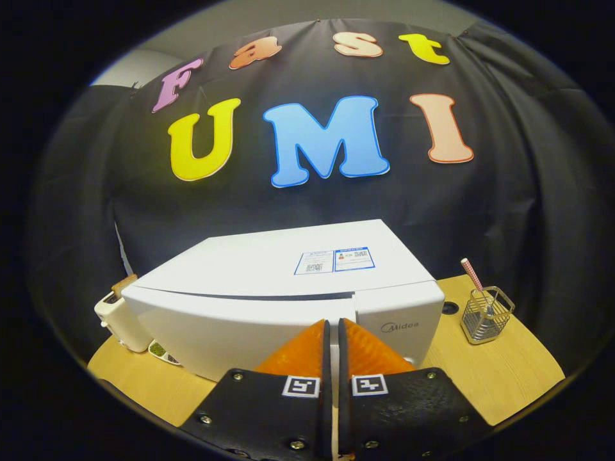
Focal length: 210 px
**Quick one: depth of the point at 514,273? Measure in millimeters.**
Maybe 446 millimeters.

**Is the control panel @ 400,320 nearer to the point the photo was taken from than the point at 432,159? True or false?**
True.

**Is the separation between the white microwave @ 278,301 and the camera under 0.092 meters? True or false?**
False.

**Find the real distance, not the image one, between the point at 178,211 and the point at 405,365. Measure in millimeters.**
Somewhere around 795 millimeters.

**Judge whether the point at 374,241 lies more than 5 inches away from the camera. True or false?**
True.

